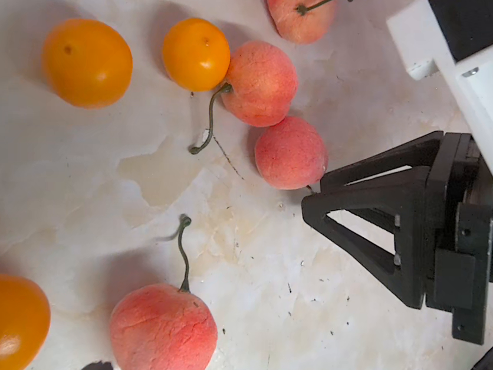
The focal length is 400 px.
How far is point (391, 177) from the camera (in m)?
0.198
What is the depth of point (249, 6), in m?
0.241
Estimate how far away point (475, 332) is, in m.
0.170
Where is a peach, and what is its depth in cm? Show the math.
Position in the image: (289, 146)
Opposite edges: (261, 175), (320, 137)
Apparent span = √((320 - 261)² + (175 - 137)²) = 70 px
Actual span ≈ 3.9 cm
Distance from the camera = focal length × actual span / apparent span = 400 × 3.9 / 70 = 22.3 cm
